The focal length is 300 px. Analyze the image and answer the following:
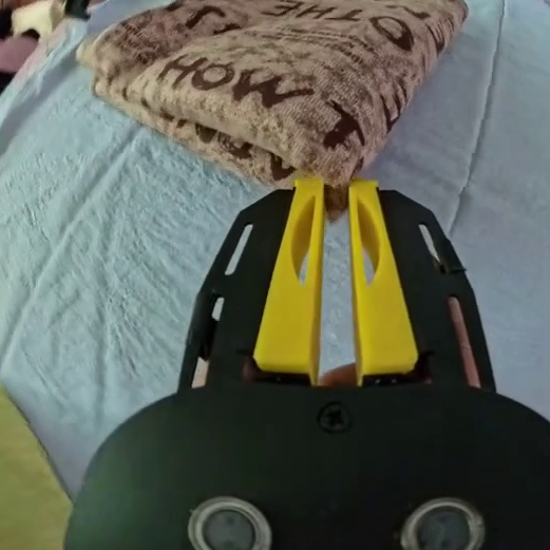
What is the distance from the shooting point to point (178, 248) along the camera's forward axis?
0.669 feet

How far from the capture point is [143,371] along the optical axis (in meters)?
0.189

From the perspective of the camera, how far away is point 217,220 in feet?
0.669

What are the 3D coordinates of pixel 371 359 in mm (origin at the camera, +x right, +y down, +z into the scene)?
(21, 20, 65)

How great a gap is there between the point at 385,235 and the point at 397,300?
2.3cm

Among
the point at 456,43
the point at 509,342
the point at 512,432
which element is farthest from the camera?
the point at 456,43

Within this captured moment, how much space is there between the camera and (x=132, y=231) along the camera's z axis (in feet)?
0.699

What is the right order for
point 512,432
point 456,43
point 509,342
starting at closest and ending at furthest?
point 512,432 < point 509,342 < point 456,43

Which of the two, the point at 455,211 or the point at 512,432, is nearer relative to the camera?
the point at 512,432

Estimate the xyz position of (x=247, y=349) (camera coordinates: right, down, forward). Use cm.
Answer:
(-0.7, 1.8, 7.2)

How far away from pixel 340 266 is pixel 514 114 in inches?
9.13

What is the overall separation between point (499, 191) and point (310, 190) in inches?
7.09

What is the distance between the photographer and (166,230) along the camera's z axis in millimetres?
209

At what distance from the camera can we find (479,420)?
0.046 m

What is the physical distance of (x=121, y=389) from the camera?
0.188m

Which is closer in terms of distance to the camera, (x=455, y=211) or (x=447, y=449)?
(x=447, y=449)

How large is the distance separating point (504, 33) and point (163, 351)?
498 millimetres

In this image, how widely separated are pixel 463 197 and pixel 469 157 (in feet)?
0.134

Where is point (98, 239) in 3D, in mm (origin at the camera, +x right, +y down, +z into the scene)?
(-140, -20, 216)

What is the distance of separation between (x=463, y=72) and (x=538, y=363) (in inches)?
11.01

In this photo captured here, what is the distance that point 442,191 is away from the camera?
18.7cm

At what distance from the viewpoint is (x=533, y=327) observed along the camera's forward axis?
0.500 feet

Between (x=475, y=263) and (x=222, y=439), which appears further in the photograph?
(x=475, y=263)
